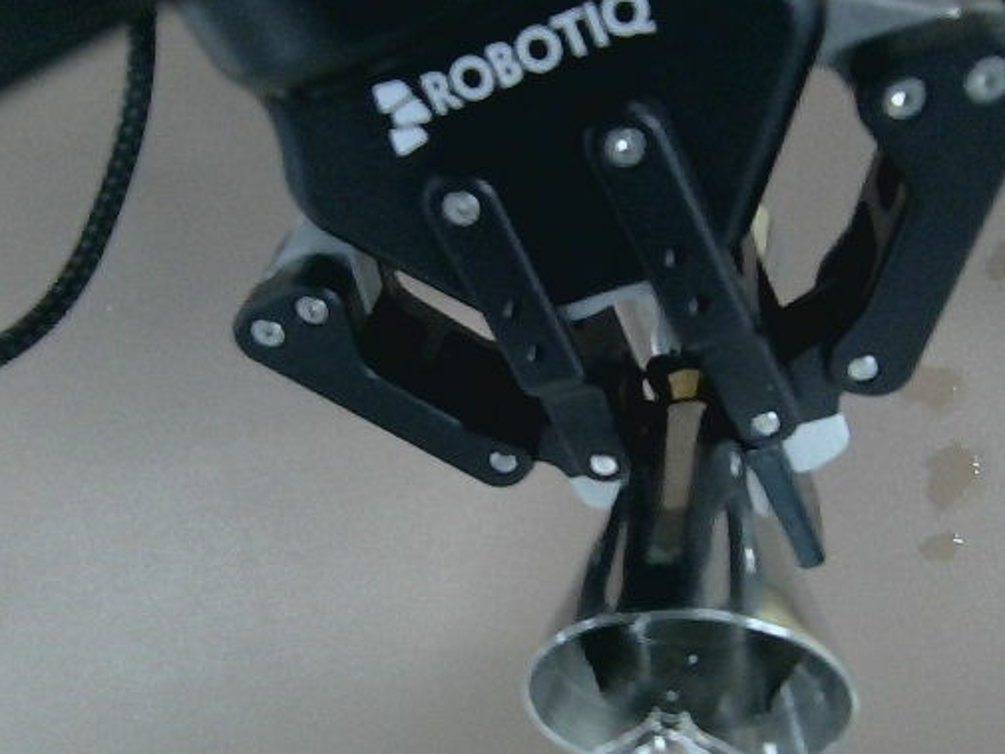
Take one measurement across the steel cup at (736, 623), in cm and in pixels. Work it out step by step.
Physical size ≈ 4.0 cm
Edge pixels: (591, 555), (847, 675)
Size in pixels = √((847 − 591)² + (675 − 555)²) = 283 px
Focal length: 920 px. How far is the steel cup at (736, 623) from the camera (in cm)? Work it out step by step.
Distance from the camera = focal length × physical size ÷ size in pixels = 920 × 4.0 ÷ 283 = 13.0 cm
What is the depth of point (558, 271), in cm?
14.3
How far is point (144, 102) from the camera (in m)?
0.185
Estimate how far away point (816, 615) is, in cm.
13.0
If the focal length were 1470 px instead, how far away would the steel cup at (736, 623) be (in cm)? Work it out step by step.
Distance from the camera = focal length × physical size ÷ size in pixels = 1470 × 4.0 ÷ 283 = 20.8 cm
